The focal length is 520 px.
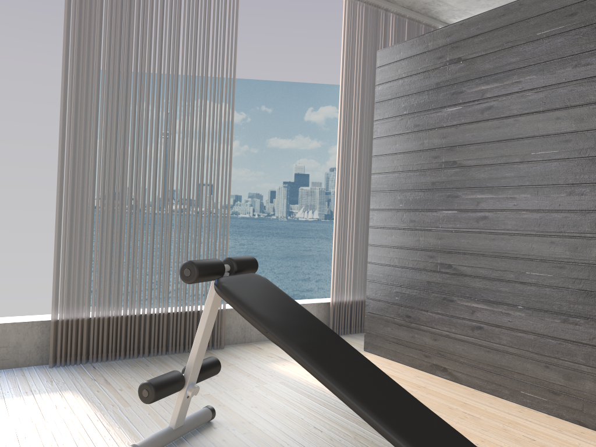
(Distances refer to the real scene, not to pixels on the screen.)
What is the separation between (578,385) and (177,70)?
289 centimetres

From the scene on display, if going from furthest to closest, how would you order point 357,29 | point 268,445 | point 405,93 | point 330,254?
1. point 330,254
2. point 357,29
3. point 405,93
4. point 268,445

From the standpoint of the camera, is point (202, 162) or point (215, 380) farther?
point (202, 162)

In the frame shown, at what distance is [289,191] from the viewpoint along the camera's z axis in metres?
32.9

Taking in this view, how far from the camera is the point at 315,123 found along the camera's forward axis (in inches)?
1298

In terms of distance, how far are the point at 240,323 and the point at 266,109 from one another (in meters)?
30.1

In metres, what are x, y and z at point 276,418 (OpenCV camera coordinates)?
(-0.10, 0.89, 2.36)

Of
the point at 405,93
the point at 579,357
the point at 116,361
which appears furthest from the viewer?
the point at 405,93

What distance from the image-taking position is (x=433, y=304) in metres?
3.18

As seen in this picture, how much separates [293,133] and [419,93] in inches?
1180

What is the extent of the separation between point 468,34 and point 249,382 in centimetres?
237

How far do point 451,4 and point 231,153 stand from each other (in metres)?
2.32

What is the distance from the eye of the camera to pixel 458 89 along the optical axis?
3.07 m

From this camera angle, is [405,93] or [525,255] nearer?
[525,255]

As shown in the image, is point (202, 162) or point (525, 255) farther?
point (202, 162)

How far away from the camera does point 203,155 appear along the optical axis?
345cm

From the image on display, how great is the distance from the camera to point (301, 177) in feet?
108

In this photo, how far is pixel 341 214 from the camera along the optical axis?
13.7 ft

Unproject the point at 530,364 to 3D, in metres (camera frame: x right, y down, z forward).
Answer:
(1.19, 0.72, 2.64)

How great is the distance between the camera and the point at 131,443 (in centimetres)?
203

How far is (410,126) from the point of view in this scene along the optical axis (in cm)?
339

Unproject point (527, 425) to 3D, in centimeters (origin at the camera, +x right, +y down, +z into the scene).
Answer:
(107, 94, 241)

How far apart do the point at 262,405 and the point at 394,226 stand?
153cm
